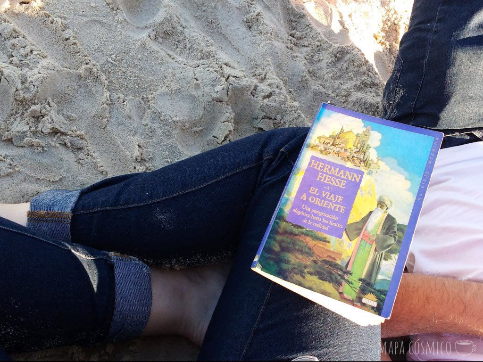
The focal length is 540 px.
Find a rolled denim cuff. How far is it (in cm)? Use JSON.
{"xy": [129, 298], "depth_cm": 72.6}
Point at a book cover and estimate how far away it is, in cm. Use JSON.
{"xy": [350, 213], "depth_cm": 67.4}
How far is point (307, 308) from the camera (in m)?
0.685
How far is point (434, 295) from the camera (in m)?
0.701
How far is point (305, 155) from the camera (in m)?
0.708
